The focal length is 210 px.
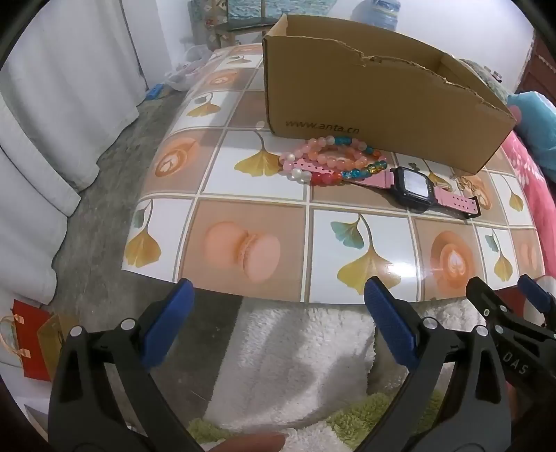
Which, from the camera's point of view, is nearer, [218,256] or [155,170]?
[218,256]

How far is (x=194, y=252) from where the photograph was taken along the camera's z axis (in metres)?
0.168

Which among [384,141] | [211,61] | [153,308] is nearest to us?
[153,308]

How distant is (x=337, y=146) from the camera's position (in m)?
0.214

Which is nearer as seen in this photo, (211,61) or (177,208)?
(177,208)

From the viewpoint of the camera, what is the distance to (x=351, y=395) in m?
0.127

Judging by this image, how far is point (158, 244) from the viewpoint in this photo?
0.172 m

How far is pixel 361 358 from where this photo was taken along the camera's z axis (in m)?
0.140

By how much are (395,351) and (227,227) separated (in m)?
0.153

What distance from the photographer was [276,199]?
19.1cm

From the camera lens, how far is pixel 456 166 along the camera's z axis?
0.701 feet

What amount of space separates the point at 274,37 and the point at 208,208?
162 millimetres

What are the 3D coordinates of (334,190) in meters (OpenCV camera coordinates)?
(0.052, -0.029, 0.195)

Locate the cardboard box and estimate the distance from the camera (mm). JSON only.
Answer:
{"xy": [382, 114], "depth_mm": 179}

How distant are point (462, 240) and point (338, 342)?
0.173m

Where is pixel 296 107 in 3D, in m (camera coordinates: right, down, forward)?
(0.016, -0.114, 0.192)

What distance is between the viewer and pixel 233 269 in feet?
0.528

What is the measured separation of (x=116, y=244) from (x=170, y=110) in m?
0.881
